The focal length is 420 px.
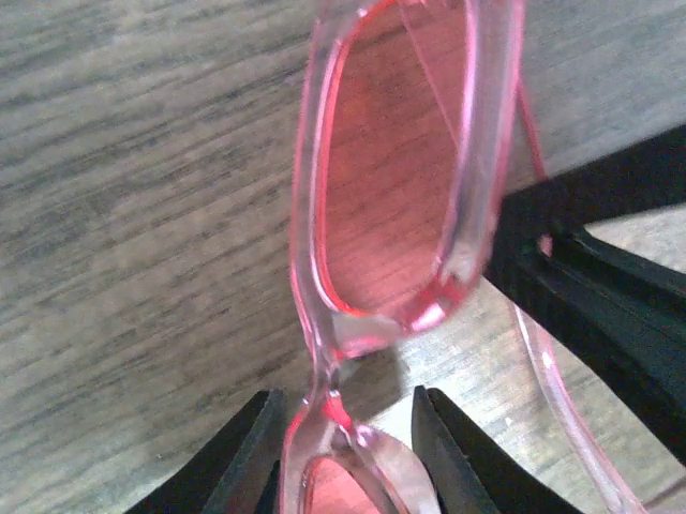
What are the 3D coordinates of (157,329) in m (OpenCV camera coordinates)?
(-0.040, 0.014, 0.087)

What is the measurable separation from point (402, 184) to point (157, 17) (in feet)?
0.190

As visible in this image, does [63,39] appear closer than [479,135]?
Yes

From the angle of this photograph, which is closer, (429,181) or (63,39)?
(63,39)

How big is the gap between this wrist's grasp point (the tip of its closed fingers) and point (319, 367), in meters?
0.012

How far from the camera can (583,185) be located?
0.064 meters

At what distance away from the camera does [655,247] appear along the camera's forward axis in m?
0.115

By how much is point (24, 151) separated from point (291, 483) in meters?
0.090

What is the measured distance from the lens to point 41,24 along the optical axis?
7.3cm

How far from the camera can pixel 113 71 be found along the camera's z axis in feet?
0.251

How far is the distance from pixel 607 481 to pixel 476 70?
12.7 cm

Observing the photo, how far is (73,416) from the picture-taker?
0.283 feet

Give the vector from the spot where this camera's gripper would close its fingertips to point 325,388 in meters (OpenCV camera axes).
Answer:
(-0.006, -0.005, 0.004)

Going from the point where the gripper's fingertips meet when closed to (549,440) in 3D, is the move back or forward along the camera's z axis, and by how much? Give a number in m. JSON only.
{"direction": "forward", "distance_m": 0.024}

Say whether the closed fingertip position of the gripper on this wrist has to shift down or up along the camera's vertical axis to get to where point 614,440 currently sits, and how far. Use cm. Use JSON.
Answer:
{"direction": "down", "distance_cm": 2.0}

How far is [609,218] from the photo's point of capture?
2.41 inches

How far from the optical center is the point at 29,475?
8.7 cm

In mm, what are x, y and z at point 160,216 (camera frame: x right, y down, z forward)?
(-37, -9, 83)

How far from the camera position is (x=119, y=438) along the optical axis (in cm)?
9.0

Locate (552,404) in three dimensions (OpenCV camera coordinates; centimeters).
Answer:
(5.8, 4.0, 11.7)

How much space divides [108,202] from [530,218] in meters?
0.079

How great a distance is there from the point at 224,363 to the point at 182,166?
4.3 cm

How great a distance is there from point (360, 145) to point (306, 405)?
6.1 cm

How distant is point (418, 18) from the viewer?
88mm
